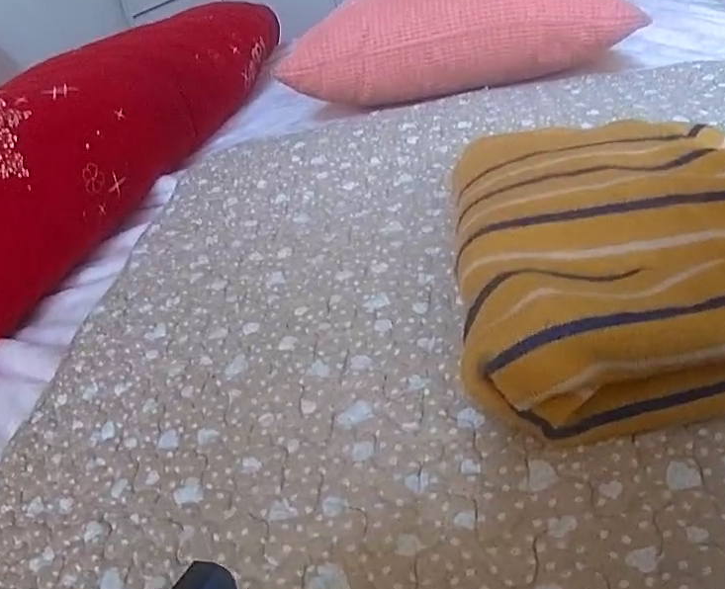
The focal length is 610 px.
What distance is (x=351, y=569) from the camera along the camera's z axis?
225 millimetres

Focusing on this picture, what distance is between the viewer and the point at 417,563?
22.0 centimetres

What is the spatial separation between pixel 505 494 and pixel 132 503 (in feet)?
0.63

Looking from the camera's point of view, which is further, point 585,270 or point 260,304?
point 260,304

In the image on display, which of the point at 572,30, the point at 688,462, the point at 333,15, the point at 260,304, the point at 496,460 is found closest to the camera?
the point at 688,462

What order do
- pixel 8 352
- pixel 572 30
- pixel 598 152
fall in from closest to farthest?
pixel 598 152
pixel 8 352
pixel 572 30

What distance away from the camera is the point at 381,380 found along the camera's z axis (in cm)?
31.6

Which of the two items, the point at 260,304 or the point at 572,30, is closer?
the point at 260,304

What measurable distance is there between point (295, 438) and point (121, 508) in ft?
0.34

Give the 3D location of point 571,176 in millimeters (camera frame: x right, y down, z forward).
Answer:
(109, -66, 309)

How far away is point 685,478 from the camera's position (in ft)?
0.69

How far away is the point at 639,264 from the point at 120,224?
577mm

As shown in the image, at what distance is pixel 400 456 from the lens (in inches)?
10.49

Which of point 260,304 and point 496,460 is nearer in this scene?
point 496,460

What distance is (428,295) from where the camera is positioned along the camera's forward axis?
36.6 cm

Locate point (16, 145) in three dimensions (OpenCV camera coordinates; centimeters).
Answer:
(-34.4, -15.4, 51.6)

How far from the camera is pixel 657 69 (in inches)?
25.07

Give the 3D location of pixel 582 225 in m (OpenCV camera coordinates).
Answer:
(0.103, -0.035, 0.278)

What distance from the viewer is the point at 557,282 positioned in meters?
0.24

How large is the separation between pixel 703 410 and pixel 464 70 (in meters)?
0.53

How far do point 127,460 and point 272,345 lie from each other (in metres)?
0.11

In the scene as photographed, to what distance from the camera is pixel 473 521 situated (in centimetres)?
22.7

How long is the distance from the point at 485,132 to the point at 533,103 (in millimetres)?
77
